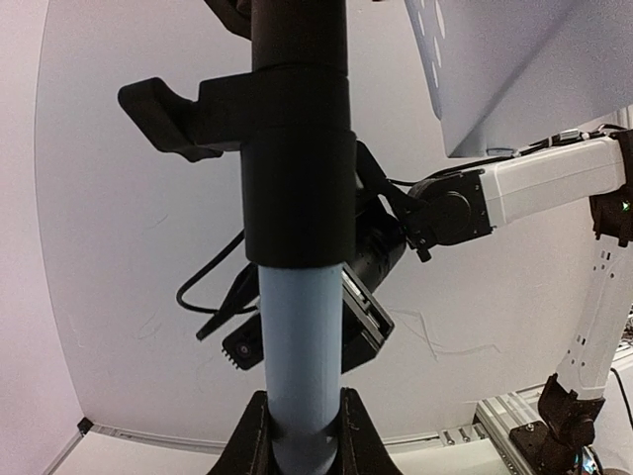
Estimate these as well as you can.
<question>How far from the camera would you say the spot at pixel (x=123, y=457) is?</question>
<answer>0.408m</answer>
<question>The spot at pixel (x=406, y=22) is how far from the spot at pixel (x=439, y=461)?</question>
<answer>0.659m</answer>
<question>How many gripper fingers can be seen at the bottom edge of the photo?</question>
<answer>Two fingers</answer>
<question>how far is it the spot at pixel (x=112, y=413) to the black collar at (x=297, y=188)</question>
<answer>0.658m</answer>
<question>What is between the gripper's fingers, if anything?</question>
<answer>A pale blue-grey pole or tube is between the gripper's fingers.</answer>
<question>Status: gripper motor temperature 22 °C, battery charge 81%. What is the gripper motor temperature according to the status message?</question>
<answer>22 °C</answer>
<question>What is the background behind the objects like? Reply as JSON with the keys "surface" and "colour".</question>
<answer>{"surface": "plain flat panel or wall", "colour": "off-white"}</answer>
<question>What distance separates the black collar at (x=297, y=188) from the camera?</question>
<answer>0.063m</answer>
